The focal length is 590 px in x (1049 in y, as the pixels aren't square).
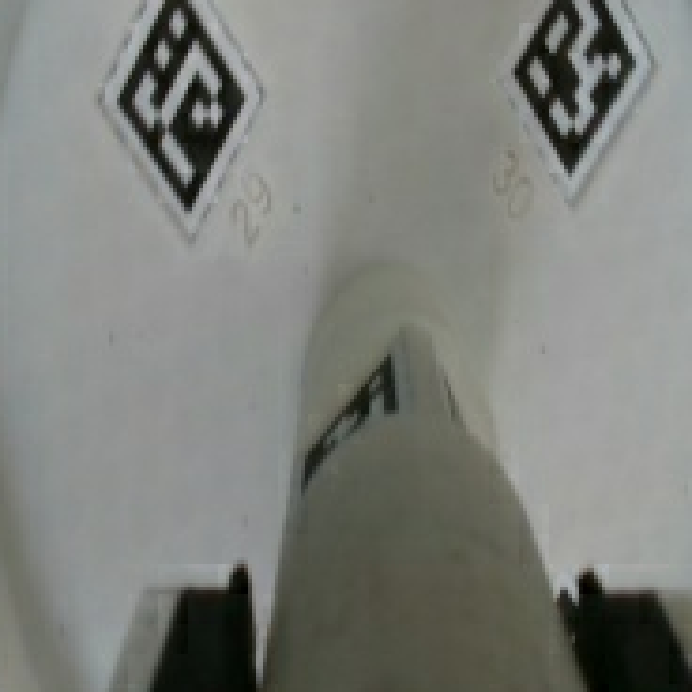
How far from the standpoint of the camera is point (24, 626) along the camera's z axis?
0.15m

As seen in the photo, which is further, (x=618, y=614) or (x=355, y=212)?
(x=355, y=212)

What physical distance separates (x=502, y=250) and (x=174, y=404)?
80 mm

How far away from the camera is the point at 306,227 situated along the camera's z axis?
0.448ft

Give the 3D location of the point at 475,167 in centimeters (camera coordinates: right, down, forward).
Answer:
(3.0, -2.3, 13.5)

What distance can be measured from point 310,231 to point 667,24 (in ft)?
0.28

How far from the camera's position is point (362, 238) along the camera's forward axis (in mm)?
137

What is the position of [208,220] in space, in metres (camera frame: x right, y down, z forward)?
(-0.031, -0.016, 0.136)

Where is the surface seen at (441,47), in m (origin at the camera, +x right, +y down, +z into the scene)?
(0.021, -0.037, 0.130)

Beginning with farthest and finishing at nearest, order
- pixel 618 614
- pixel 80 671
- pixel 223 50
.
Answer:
pixel 80 671, pixel 223 50, pixel 618 614

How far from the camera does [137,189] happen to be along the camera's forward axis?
0.14 m

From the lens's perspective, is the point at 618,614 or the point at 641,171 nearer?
the point at 618,614

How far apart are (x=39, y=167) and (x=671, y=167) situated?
0.469ft

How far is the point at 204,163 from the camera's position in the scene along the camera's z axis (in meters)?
0.13

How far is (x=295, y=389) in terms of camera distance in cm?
14.3

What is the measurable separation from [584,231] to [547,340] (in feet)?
0.06

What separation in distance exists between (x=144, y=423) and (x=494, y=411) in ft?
0.28

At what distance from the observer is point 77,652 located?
0.15 m

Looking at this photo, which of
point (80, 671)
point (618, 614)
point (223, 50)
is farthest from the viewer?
point (80, 671)

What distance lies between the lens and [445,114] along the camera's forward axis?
13.3cm

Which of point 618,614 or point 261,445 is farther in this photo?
point 261,445

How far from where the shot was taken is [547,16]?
0.13 metres

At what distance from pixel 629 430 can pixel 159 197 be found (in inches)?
4.60
